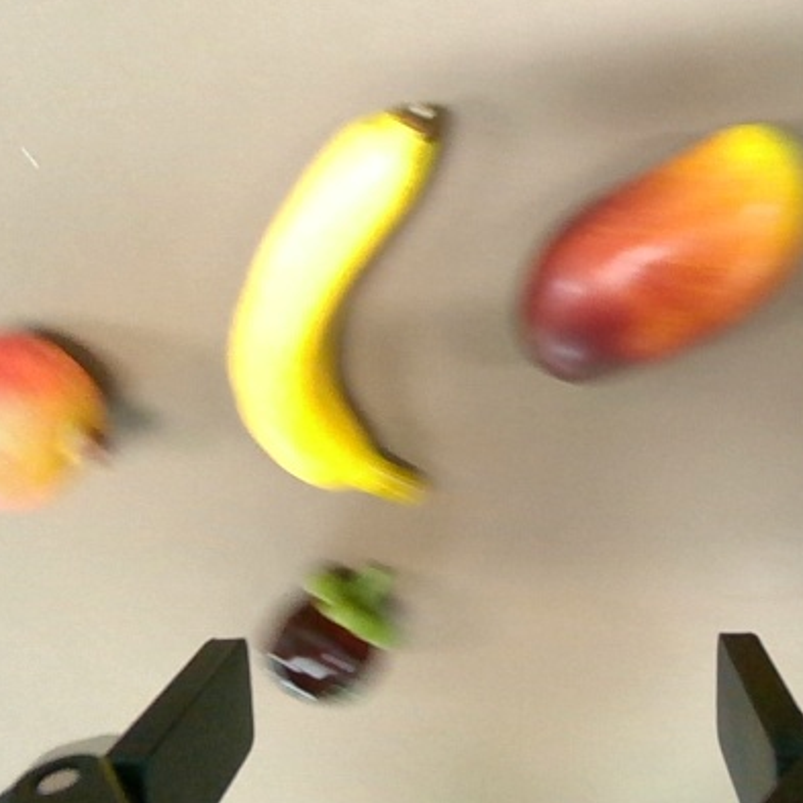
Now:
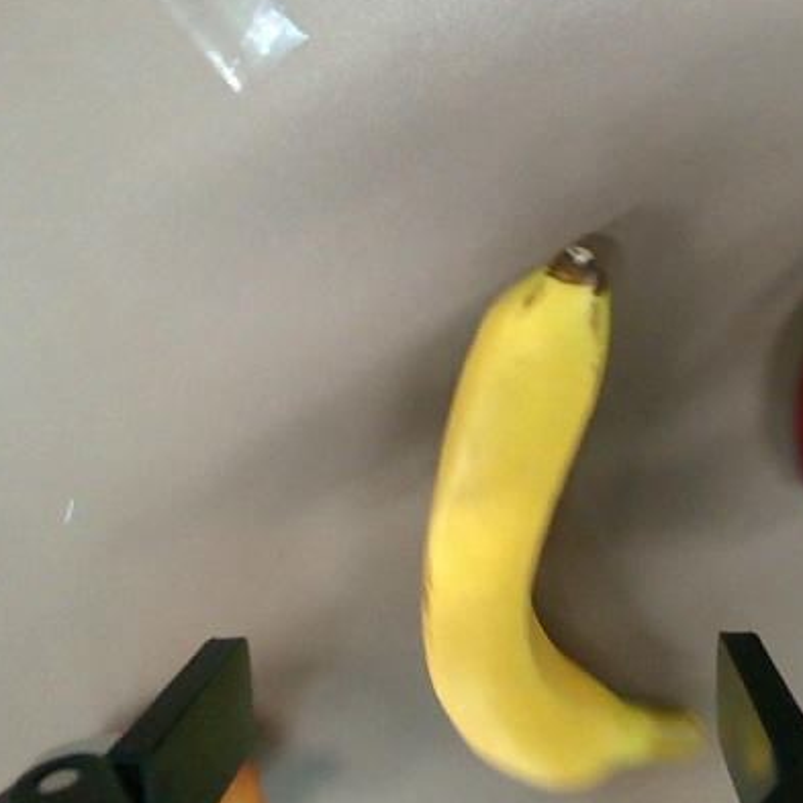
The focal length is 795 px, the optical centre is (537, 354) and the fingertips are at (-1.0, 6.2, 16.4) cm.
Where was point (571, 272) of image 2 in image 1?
[412, 120]
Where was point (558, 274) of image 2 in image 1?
[402, 118]
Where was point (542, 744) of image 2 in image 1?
[304, 453]
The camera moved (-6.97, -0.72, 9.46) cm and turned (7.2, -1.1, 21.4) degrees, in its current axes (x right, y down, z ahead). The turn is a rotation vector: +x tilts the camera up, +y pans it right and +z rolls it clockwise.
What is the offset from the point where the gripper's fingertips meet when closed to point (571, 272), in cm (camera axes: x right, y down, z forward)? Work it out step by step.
In image 1: (412, 120)
Lens distortion: small
Corrected for the turn = (412, 120) rotated by (-7.2, 1.1, -21.4) degrees = (374, 280)
Disparity in x = 374 - 571 = -197 px
Pixels from centre = 374 - 537 = -163 px
Depth = (focal length * move right - pixels from centre * move ahead) / disparity = (795 * (-6.97) - (-163) * 9.46) / (-197) = (-5541.15 - (-1541.98)) / (-197) = -3999.17 / (-197) = 20.3 cm
Right of the camera = (x - centre x) * depth / focal length = (571 - 537) * 20.3 / 795 = 0.9 cm
Down from the camera = (y - centre y) * depth / focal length = (272 - 354) * 20.3 / 795 = -2.1 cm
Offset = (right, down, depth) - fingertips = (0.9, -2.1, 20.3) - (-1.0, 6.2, 16.4) = (1.9, -8.3, 3.9) cm
Would the fingertips close on that exact spot? no
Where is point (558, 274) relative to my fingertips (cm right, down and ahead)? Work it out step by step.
In image 1: (402, 118)
Lens distortion: small
Corrected for the turn = (402, 118) rotated by (-7.2, 1.1, -21.4) degrees = (364, 282)
Disparity in x = 364 - 558 = -194 px
Pixels from centre = 364 - 537 = -173 px
Depth = (focal length * move right - pixels from centre * move ahead) / disparity = (795 * (-6.97) - (-173) * 9.46) / (-194) = (-5541.15 - (-1636.58)) / (-194) = -3904.57 / (-194) = 20.1 cm
Right of the camera = (x - centre x) * depth / focal length = (558 - 537) * 20.1 / 795 = 0.5 cm
Down from the camera = (y - centre y) * depth / focal length = (274 - 354) * 20.1 / 795 = -2.0 cm
Offset = (right, down, depth) - fingertips = (0.5, -2.0, 20.1) - (-1.0, 6.2, 16.4) = (1.5, -8.2, 3.7) cm
Would the fingertips close on that exact spot? no
